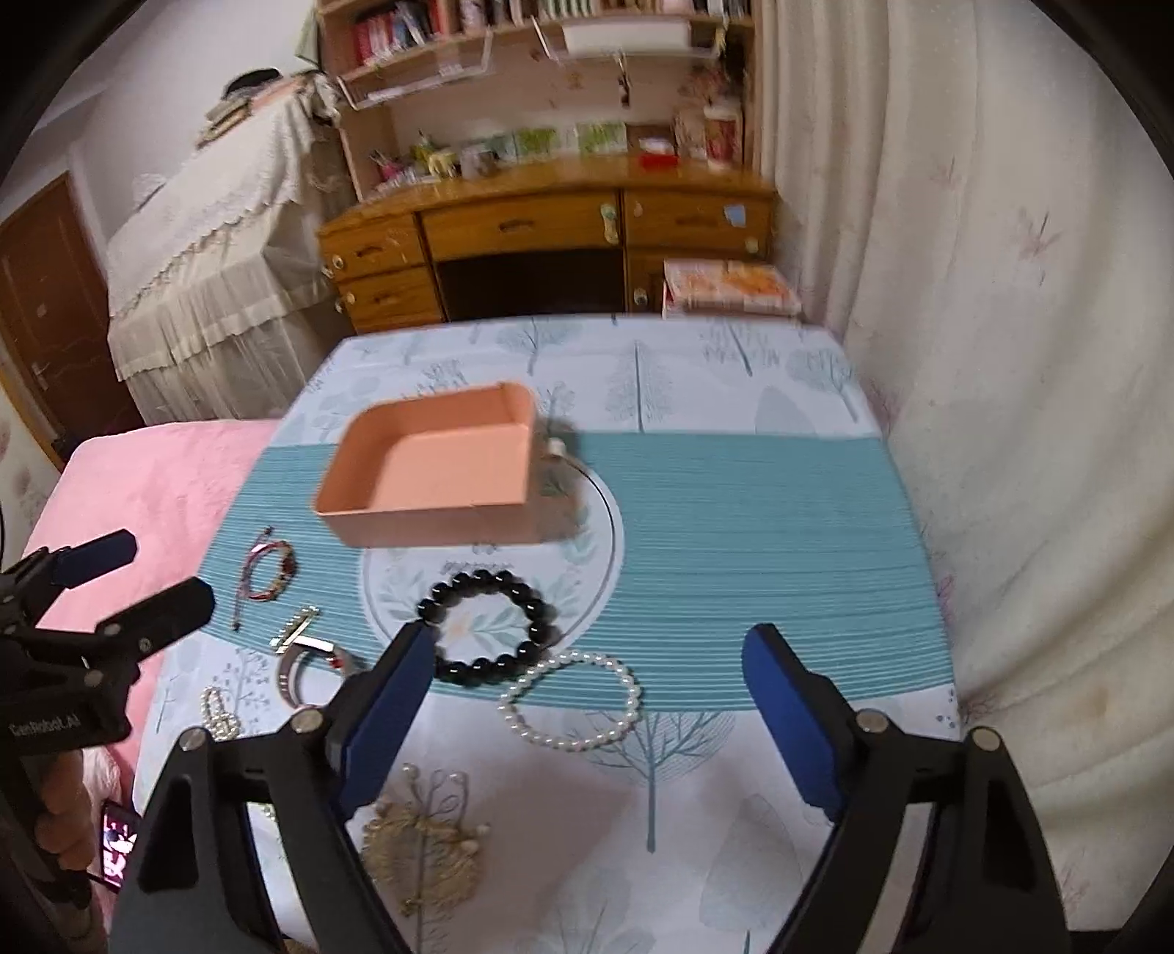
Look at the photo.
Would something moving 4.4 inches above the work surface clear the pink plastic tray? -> Yes
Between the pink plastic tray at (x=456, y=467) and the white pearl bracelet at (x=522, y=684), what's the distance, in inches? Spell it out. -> Eight inches
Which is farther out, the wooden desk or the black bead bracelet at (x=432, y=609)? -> The wooden desk
